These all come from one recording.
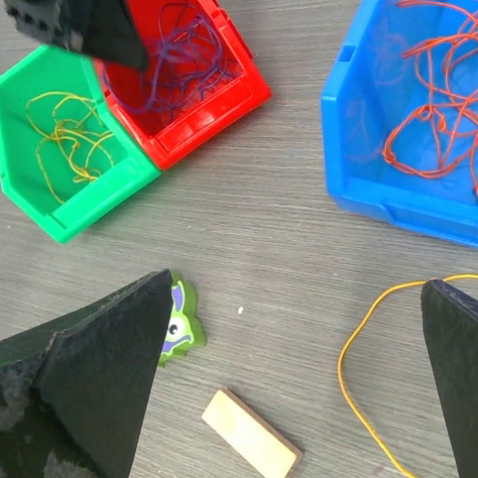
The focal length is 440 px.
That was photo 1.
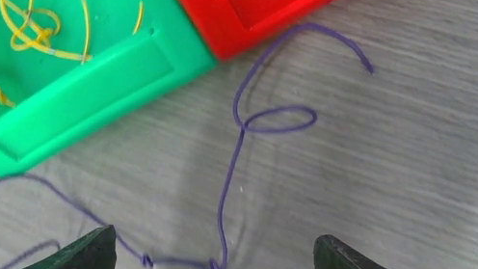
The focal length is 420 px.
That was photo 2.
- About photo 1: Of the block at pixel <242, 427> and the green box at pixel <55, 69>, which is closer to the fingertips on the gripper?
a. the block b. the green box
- a
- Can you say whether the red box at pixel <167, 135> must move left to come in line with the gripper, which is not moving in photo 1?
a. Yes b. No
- b
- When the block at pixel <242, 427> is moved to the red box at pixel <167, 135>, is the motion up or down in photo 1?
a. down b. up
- b
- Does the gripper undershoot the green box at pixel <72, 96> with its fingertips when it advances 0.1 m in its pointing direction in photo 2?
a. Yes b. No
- b
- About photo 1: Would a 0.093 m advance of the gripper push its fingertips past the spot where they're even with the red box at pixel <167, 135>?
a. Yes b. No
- b
